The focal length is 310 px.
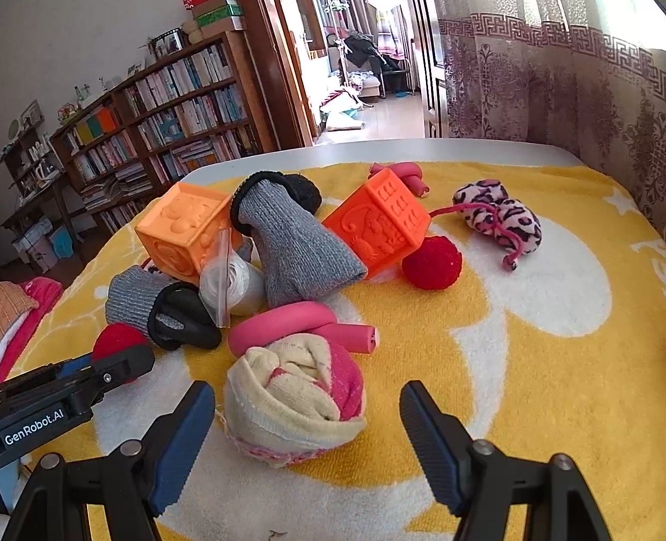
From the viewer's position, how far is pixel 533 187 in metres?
0.314

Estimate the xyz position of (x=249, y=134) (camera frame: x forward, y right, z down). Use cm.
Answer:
(151.8, -43.6, -75.6)

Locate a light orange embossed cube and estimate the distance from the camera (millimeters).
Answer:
(183, 236), 183 millimeters

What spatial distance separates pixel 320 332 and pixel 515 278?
0.157 meters

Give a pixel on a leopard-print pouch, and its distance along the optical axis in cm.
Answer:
[500,216], 22.1 cm

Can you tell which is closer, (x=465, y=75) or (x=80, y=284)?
(x=80, y=284)

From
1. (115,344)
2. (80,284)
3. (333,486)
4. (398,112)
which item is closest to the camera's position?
(333,486)

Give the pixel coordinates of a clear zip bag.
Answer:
[230,283]

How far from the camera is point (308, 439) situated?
4.26 inches

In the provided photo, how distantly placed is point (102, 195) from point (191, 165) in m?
0.795

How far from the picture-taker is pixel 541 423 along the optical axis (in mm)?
121

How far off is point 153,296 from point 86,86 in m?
2.315

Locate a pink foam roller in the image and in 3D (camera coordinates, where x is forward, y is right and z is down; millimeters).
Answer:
[298,326], at (160, -18, 30)

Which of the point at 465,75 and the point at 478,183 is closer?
the point at 478,183

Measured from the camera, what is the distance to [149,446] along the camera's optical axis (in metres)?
0.064

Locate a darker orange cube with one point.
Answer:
(380, 223)

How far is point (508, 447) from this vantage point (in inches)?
4.62

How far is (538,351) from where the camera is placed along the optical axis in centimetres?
15.6

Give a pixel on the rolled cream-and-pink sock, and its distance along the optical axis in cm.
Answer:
(298,403), 11.1 cm

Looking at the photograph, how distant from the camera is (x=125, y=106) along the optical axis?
1.352 meters

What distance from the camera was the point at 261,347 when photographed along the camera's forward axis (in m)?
0.153

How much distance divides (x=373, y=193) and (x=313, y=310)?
81mm

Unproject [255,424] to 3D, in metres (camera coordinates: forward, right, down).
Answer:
(0.109, -0.031, 0.062)
